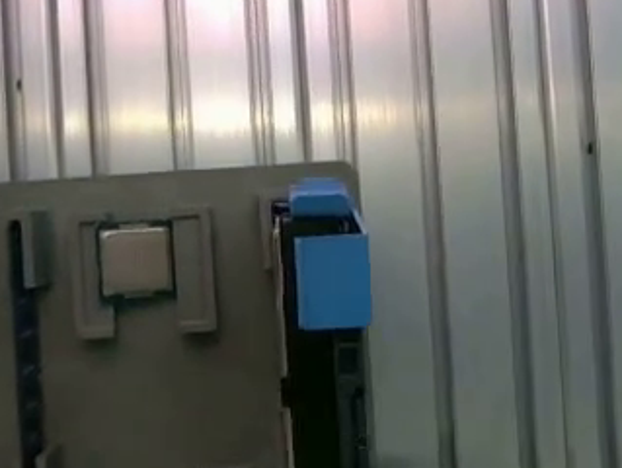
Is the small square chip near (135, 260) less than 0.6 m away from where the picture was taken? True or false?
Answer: true
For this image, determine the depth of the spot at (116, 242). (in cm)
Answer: 35.5 cm
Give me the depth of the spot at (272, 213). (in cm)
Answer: 33.3 cm
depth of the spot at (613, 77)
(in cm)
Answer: 38.5 cm
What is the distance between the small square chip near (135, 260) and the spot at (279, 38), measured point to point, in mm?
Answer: 128 mm
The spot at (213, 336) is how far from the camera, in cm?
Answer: 36.7 cm
